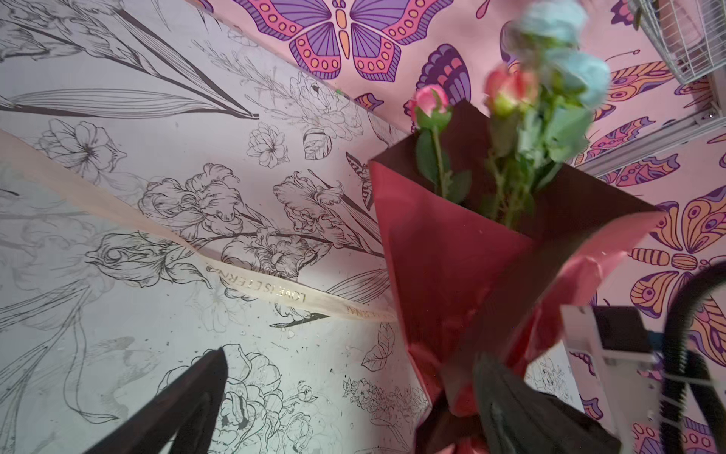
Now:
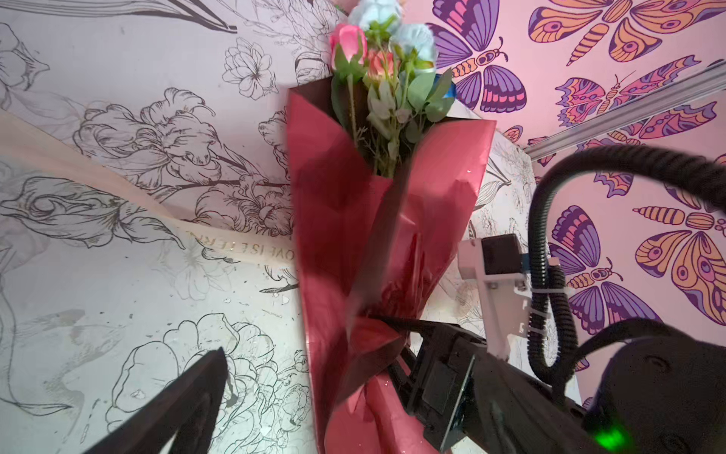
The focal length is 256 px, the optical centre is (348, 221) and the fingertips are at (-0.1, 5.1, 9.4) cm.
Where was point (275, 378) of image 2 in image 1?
[280, 406]
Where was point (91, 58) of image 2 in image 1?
[154, 146]
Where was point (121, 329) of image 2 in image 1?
[160, 354]
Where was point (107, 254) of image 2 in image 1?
[154, 292]
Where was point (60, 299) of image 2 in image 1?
[118, 328]
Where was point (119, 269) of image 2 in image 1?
[162, 304]
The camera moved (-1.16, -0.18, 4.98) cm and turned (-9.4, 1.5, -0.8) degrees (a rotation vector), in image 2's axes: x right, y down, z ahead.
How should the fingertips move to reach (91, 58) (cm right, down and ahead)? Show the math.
Match in image 1: (154, 146)
Lens distortion: small
Corrected for the turn = (154, 146) rotated by (9.4, -1.5, 0.8) degrees = (131, 92)
Disparity in x = 131 - 91 = 40 px
Pixels from centre = 131 - 348 = -217 px
Depth = (focal length * move right - pixels from centre * move ahead) / disparity = (256 * (-1.16) - (-217) * 4.98) / 40 = (-296.96 - (-1080.66)) / 40 = 783.7 / 40 = 19.6 cm
Right of the camera ~ -19.8 cm
Down from the camera ~ -11.8 cm
Offset = (right, down, depth) - fingertips = (-19.8, -11.8, 19.6) - (-0.1, 5.1, 9.4) = (-19.7, -16.9, 10.2) cm
Between the fingers? no
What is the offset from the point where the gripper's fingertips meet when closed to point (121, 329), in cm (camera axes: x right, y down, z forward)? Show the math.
Match in image 1: (160, 354)
Lens distortion: small
Corrected for the turn = (160, 354) rotated by (9.4, -1.5, 0.8) degrees = (161, 304)
Disparity in x = 161 - 121 = 40 px
Pixels from centre = 161 - 348 = -187 px
Depth = (focal length * move right - pixels from centre * move ahead) / disparity = (256 * (-1.16) - (-187) * 4.98) / 40 = (-296.96 - (-931.26)) / 40 = 634.3 / 40 = 15.9 cm
Right of the camera ~ -14.1 cm
Down from the camera ~ 6.3 cm
Offset = (right, down, depth) - fingertips = (-14.1, 6.3, 15.9) - (-0.1, 5.1, 9.4) = (-14.0, 1.2, 6.5) cm
Between the fingers? no
